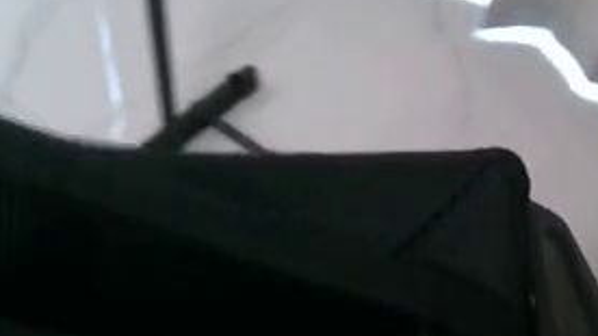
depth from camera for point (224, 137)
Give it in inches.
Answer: 48.9 in
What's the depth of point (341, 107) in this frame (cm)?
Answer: 130.0 cm
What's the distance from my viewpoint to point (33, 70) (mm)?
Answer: 1294 mm
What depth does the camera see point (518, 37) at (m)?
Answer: 1.372 m
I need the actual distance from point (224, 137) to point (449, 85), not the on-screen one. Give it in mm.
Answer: 433 mm
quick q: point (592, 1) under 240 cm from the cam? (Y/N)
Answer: Y
